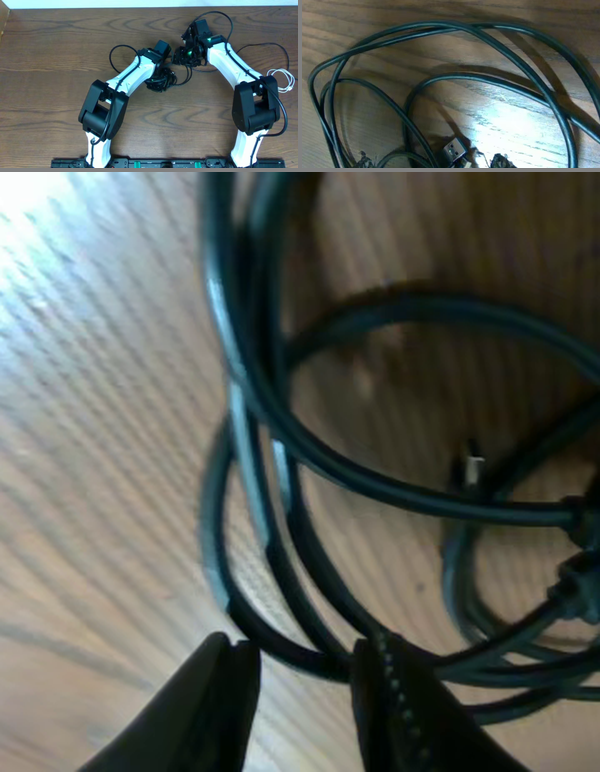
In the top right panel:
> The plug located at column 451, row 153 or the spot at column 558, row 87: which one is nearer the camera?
The spot at column 558, row 87.
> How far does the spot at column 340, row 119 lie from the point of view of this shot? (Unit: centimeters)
21.3 centimeters.
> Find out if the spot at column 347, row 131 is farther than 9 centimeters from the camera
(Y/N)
Y.
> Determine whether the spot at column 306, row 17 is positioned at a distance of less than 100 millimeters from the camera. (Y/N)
N.
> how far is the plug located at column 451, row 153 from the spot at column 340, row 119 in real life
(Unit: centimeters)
11.6 centimeters.
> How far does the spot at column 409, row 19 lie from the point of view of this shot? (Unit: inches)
6.5 inches.
